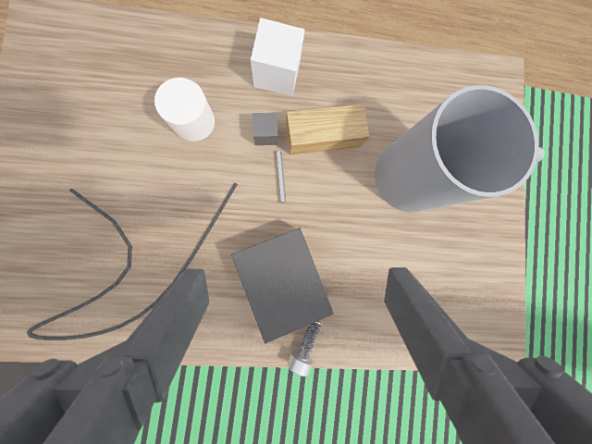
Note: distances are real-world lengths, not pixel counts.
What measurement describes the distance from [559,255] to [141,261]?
456 mm

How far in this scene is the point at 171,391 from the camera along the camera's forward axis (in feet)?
0.801

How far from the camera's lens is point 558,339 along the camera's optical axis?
28.2 centimetres

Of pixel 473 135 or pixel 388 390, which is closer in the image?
pixel 473 135

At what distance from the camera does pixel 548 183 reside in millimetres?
295

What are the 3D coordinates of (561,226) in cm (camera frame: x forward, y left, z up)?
(29.2, -30.6, -0.5)

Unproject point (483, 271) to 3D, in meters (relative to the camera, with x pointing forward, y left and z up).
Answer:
(0.280, -0.207, -0.055)

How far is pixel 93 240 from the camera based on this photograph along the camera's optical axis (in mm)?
247

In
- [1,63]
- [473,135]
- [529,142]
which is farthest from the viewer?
[1,63]

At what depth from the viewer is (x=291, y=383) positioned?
0.254 metres

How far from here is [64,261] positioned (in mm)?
244

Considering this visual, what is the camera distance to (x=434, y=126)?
17.7 cm

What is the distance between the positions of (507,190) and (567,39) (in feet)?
6.188

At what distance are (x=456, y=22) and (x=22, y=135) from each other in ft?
5.565

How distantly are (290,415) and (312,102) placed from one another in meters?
0.326

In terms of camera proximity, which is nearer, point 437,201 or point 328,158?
point 437,201

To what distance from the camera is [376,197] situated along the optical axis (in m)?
0.275
